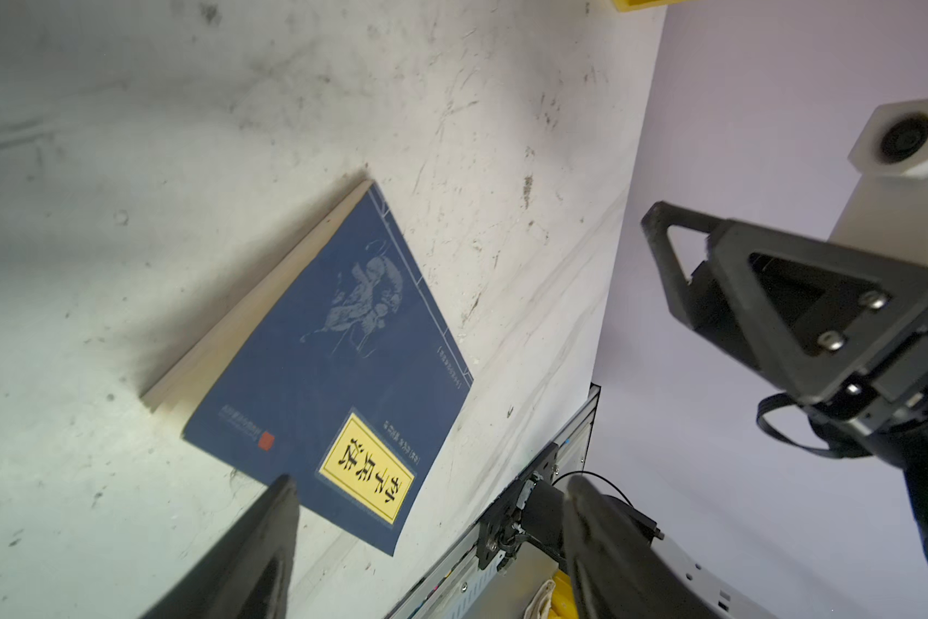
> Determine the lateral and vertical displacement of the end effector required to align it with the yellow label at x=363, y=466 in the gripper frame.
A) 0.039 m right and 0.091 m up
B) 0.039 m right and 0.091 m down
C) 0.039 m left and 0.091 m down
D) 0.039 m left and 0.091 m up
C
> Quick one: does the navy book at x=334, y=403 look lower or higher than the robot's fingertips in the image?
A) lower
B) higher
B
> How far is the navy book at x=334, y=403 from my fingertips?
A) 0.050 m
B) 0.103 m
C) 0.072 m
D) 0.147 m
B
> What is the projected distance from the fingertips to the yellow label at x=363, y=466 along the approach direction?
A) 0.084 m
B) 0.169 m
A
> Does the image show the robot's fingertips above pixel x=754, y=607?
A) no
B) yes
B
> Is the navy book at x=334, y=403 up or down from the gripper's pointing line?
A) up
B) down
B
